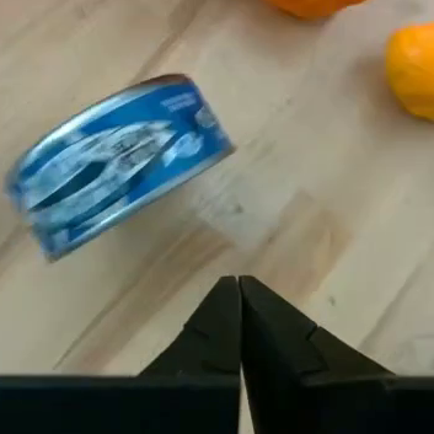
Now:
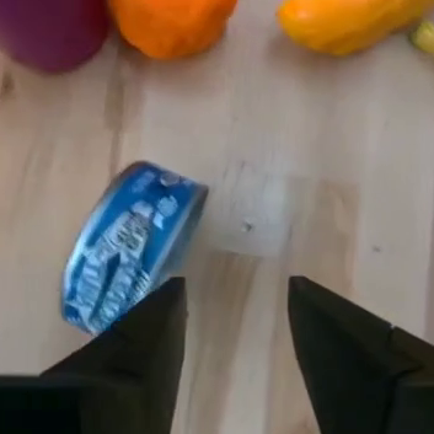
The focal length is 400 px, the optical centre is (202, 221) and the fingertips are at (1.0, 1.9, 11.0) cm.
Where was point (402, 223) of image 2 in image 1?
[365, 292]
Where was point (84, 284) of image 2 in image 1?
[51, 169]
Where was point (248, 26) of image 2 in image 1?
[353, 31]
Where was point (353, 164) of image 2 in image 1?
[359, 215]
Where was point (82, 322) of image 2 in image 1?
[24, 204]
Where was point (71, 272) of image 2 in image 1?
[43, 149]
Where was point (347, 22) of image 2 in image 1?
out of view
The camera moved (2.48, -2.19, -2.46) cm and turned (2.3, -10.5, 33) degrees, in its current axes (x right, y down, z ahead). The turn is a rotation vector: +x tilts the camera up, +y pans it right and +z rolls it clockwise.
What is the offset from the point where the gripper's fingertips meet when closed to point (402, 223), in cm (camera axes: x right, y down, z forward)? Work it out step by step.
Same point in image 1: (365, 292)
Lens distortion: small
Without the rotation = (365, 292) rotated by (-2.3, 10.5, -33) degrees = (475, 183)
Parallax in x = 475 − 402 = 73 px
Pixels from centre = 475 − 202 = 273 px
Depth = (focal length × move right − pixels from centre × move ahead) ÷ parallax = (400 × 2.48 − 273 × (-2.46)) ÷ 73 = (992 − (-671.58)) ÷ 73 = 1663.58 ÷ 73 = 22.8 cm
Right of the camera = (x − centre x) × depth ÷ focal length = (402 − 202) × 22.8 ÷ 400 = 11.4 cm
Down from the camera = (y − centre y) × depth ÷ focal length = (223 − 221) × 22.8 ÷ 400 = 0.1 cm
Offset = (right, down, depth) − fingertips = (11.4, 0.1, 22.8) − (1.0, 1.9, 11.0) = (10.4, -1.8, 11.8) cm
Between the fingers? no
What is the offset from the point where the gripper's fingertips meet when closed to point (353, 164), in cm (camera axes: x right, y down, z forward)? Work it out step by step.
Same point in image 1: (359, 215)
Lens distortion: small
Without the rotation = (359, 215) rotated by (-2.3, 10.5, -33) degrees = (418, 117)
Parallax in x = 418 − 353 = 65 px
Pixels from centre = 418 − 202 = 216 px
Depth = (focal length × move right − pixels from centre × move ahead) ÷ parallax = (400 × 2.48 − 216 × (-2.46)) ÷ 65 = (992 − (-531.36)) ÷ 65 = 1523.36 ÷ 65 = 23.4 cm
Right of the camera = (x − centre x) × depth ÷ focal length = (353 − 202) × 23.4 ÷ 400 = 8.8 cm
Down from the camera = (y − centre y) × depth ÷ focal length = (164 − 221) × 23.4 ÷ 400 = -3.3 cm
Offset = (right, down, depth) − fingertips = (8.8, -3.3, 23.4) − (1.0, 1.9, 11.0) = (7.8, -5.2, 12.4) cm
Between the fingers? no
